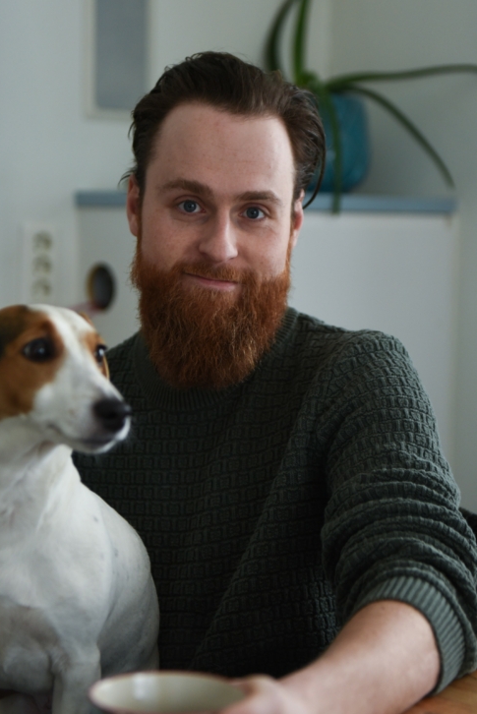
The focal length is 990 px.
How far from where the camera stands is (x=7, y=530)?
0.85 metres

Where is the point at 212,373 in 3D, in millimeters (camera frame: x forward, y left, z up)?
(1173, 30, -19)

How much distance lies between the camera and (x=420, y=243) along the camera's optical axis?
7.28ft

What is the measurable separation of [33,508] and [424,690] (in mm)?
358

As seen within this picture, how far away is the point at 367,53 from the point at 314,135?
1271mm

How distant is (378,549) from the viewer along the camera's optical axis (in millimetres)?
840

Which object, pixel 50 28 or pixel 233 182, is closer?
pixel 233 182

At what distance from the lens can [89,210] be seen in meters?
2.18

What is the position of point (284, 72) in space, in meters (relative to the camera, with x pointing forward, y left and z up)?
(2.45, -0.12, 0.71)

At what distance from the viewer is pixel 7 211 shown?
214 cm

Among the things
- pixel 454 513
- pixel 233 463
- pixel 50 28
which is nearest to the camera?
pixel 454 513

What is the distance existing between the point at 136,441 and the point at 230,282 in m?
0.22

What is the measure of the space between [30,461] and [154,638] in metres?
0.30

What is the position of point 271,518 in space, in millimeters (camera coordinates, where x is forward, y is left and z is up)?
(1047, -35, -170)

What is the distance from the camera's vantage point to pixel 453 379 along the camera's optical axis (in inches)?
89.3

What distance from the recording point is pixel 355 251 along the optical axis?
7.03ft

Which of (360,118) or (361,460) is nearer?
(361,460)

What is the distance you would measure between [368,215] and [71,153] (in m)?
0.68

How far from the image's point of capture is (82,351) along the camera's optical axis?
2.83ft

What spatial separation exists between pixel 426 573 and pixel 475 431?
4.77 feet

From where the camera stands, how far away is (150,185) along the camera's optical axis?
4.03 ft

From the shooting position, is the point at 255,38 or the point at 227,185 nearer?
the point at 227,185

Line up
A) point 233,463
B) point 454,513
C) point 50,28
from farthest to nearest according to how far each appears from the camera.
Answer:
point 50,28 > point 233,463 > point 454,513
